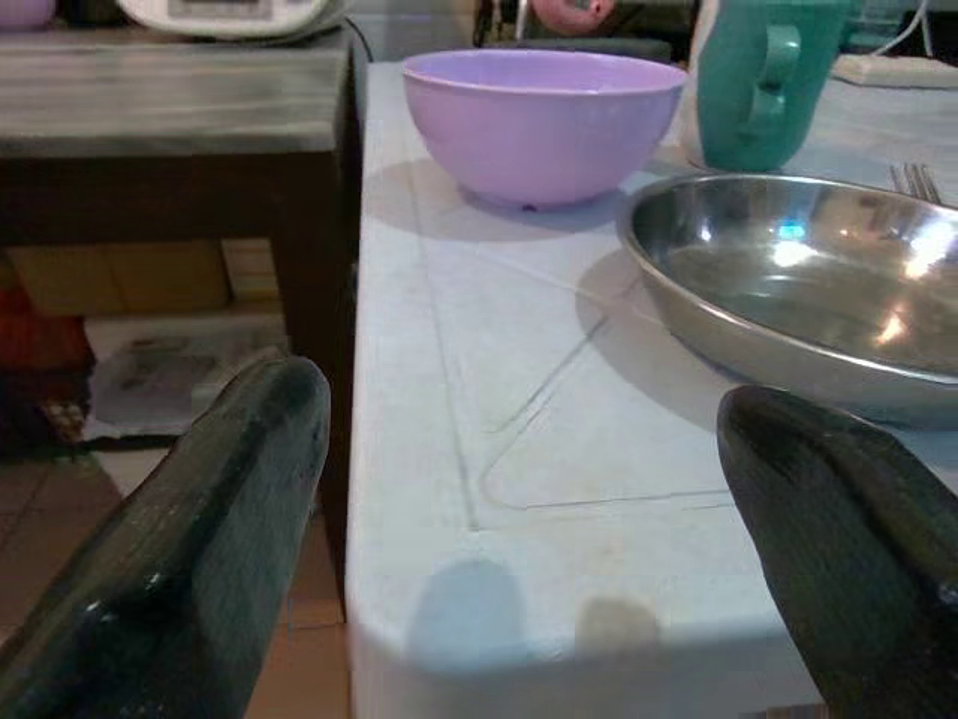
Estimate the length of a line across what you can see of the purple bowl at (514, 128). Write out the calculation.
True span ≈ 11.7 cm
Endpoints: (418, 128), (666, 128)
Apparent span = 666 - 418 = 248 px
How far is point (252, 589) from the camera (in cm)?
7.0
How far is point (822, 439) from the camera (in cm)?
7.5
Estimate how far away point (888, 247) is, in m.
0.246
